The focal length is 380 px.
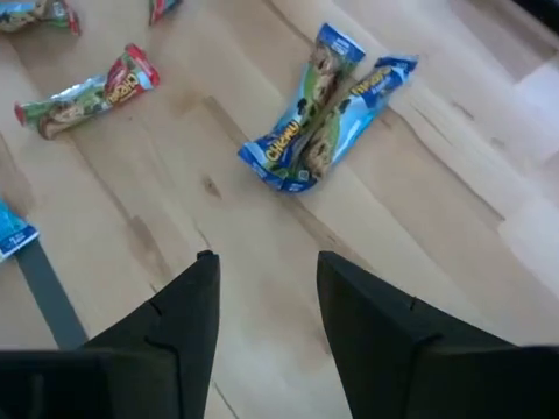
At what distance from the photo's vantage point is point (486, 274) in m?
0.279

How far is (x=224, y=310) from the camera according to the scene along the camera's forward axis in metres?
0.279

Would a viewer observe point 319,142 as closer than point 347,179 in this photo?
Yes

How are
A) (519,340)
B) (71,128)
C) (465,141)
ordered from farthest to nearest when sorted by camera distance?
(71,128) > (465,141) > (519,340)

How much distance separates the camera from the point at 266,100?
0.314 m

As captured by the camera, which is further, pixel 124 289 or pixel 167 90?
pixel 167 90

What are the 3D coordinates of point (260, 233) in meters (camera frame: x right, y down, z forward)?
(-0.015, 0.018, 0.290)

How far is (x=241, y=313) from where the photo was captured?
0.278 meters

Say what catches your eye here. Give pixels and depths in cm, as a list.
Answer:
- pale wooden tabletop (475, 197): 28.7 cm

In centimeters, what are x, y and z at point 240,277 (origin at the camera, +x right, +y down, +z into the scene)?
(-3.0, 5.1, 28.4)

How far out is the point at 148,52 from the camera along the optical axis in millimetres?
334

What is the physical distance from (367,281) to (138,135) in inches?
11.00

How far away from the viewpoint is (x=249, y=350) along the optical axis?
272 mm

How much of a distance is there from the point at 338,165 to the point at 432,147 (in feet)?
0.230

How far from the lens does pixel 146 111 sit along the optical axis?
1.051 feet

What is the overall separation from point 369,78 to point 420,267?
140mm

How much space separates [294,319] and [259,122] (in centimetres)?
15.6

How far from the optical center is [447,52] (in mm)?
310
